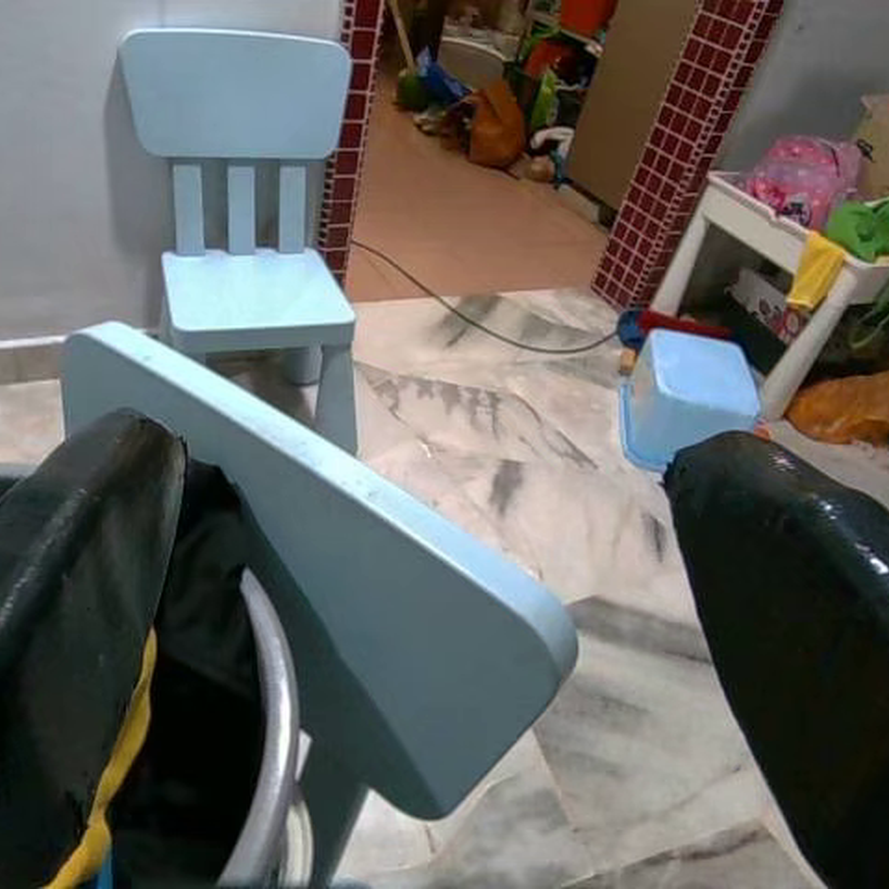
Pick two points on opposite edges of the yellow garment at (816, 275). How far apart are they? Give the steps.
Real size ≈ 14.0 cm
Opposite edges: (805, 309), (829, 239)
Size in the image = sqrt((829 - 805)^2 + (309 - 239)^2) = 74 px
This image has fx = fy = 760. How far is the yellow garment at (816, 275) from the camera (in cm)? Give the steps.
Depth = focal length * real size / size in the image = 760 * 14.0 / 74 = 143.8 cm
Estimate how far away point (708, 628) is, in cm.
9.3
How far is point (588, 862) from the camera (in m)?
0.902
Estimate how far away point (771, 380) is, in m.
1.625
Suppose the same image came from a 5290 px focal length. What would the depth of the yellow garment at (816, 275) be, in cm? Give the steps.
Depth = focal length * real size / size in the image = 5290 * 14.0 / 74 = 1000.8 cm
